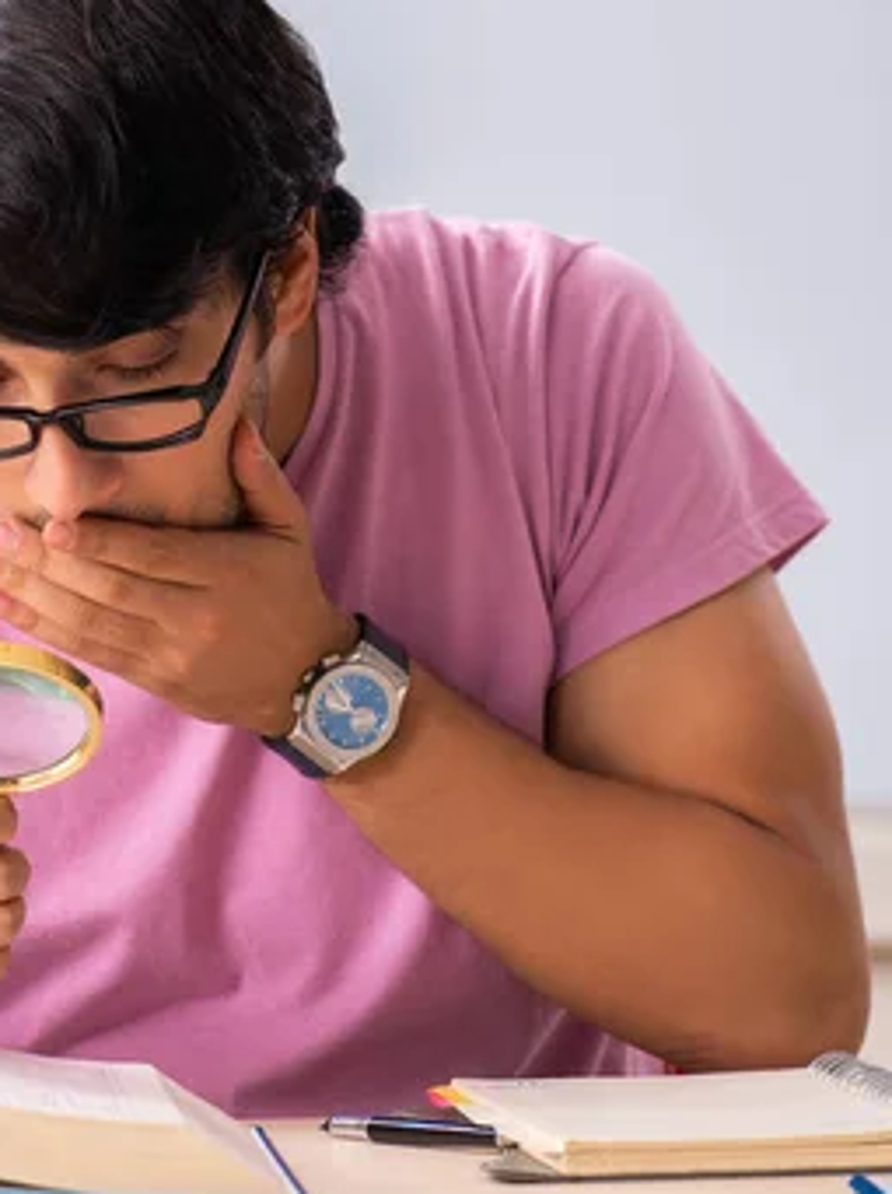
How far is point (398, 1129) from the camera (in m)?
1.761
